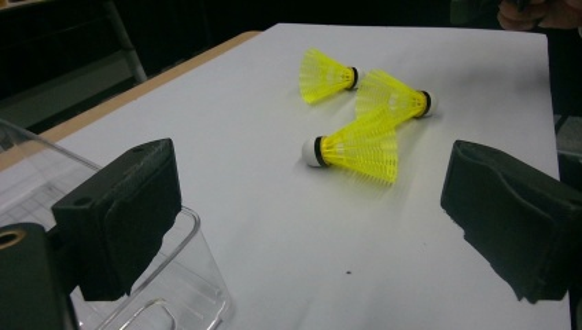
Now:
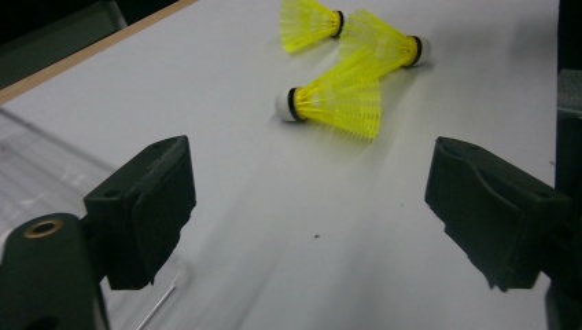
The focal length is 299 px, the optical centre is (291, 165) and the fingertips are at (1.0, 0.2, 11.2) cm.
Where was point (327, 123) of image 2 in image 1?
[349, 168]
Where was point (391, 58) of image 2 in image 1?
[404, 110]
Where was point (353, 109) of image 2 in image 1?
[374, 156]
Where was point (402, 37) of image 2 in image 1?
[413, 92]
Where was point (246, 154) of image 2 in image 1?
[276, 197]
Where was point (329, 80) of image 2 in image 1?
[352, 130]
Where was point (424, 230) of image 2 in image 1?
[449, 267]
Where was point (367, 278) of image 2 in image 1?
[399, 312]
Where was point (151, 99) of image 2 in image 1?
[182, 145]
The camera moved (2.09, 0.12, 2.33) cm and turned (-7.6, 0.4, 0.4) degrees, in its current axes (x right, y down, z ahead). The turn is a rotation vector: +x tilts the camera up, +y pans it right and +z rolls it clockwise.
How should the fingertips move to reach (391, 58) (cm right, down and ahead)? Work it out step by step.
In image 1: (404, 110)
Lens distortion: small
With the camera's turn undone = (404, 110) rotated by (7.6, -0.4, -0.4) degrees = (405, 67)
Disparity in x = 405 - 391 = 14 px
Pixels from centre = 405 - 291 = 114 px
Depth = (focal length · move right - pixels from centre · move ahead) / disparity = (299 · 2.09 - 114 · 2.33) / 14 = (624.91 - 265.62) / 14 = 359.29 / 14 = 25.7 cm
Right of the camera = (x - centre x) · depth / focal length = (391 - 291) · 25.7 / 299 = 8.6 cm
Down from the camera = (y - centre y) · depth / focal length = (58 - 165) · 25.7 / 299 = -9.2 cm
Offset = (right, down, depth) - fingertips = (8.6, -9.2, 25.7) - (1.0, 0.2, 11.2) = (7.6, -9.4, 14.5) cm
Is that point where the fingertips would close? no
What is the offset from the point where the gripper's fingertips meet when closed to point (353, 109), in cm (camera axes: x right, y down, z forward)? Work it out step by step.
In image 1: (374, 156)
Lens distortion: small
With the camera's turn undone = (374, 156) rotated by (7.6, -0.4, -0.4) degrees = (373, 115)
Disparity in x = 373 - 353 = 20 px
Pixels from centre = 373 - 291 = 82 px
Depth = (focal length · move right - pixels from centre · move ahead) / disparity = (299 · 2.09 - 82 · 2.33) / 20 = (624.91 - 191.06) / 20 = 433.85 / 20 = 21.7 cm
Right of the camera = (x - centre x) · depth / focal length = (353 - 291) · 21.7 / 299 = 4.5 cm
Down from the camera = (y - centre y) · depth / focal length = (109 - 165) · 21.7 / 299 = -4.1 cm
Offset = (right, down, depth) - fingertips = (4.5, -4.1, 21.7) - (1.0, 0.2, 11.2) = (3.5, -4.3, 10.5) cm
Is that point where the fingertips would close? no
